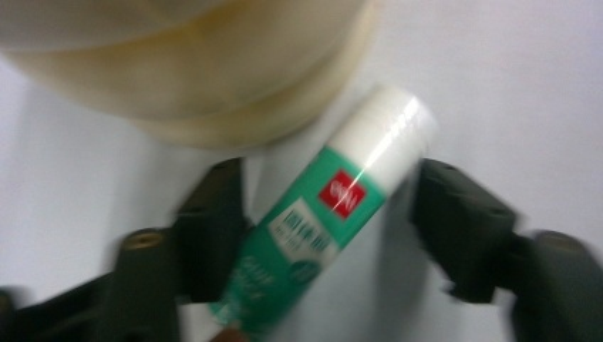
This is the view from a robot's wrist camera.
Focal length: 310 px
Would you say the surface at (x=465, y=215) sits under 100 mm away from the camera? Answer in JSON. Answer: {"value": true}
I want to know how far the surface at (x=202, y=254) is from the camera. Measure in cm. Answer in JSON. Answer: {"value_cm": 6.9}
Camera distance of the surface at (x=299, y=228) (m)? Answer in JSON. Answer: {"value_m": 0.086}
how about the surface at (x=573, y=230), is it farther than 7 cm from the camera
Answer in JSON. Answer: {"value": true}
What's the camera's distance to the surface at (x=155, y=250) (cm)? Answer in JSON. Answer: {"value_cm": 6.0}
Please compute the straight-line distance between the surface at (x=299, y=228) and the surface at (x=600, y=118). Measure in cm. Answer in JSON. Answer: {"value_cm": 11.0}
